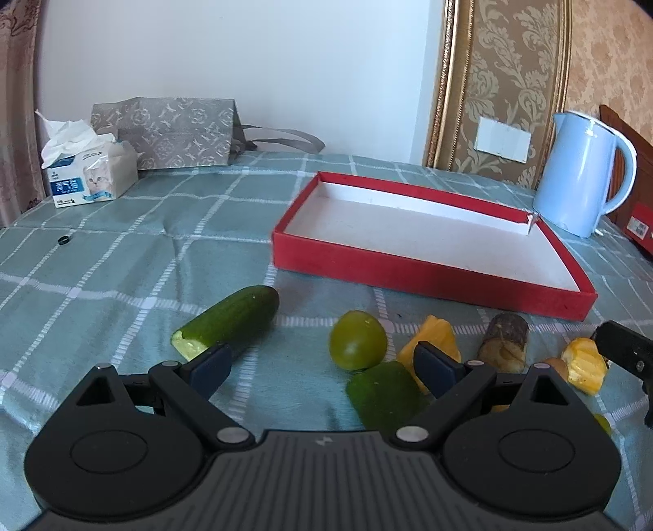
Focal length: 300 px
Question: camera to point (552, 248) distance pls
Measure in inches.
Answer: That's 11.8 inches.

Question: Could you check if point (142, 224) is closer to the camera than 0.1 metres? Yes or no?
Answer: No

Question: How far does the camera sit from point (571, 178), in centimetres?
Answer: Point (571, 178) sits about 40.8 centimetres away.

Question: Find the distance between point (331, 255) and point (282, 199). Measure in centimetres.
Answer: The distance is about 17.8 centimetres.

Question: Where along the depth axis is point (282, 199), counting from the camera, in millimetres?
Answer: It's about 382 millimetres away.

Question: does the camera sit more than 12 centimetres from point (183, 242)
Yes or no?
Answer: Yes

